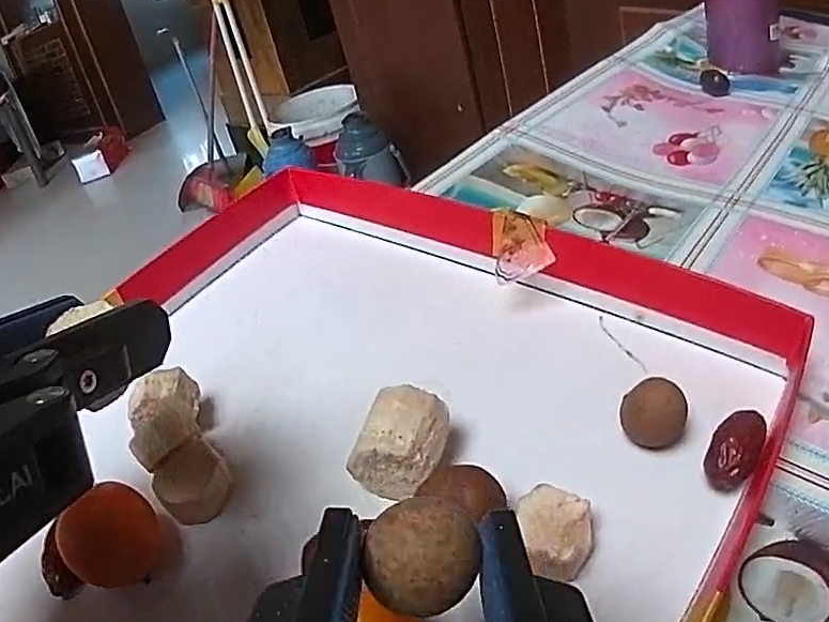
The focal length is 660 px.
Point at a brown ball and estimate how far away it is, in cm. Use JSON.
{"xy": [653, 412], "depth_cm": 19.3}
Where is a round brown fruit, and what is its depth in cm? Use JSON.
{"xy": [423, 557], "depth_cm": 11.0}
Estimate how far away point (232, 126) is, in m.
2.187
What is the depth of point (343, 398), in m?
0.241
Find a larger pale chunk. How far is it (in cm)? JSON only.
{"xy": [398, 442], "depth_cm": 18.8}
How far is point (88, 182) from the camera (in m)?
2.926
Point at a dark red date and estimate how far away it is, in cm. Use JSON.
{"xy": [54, 564], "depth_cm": 18.7}
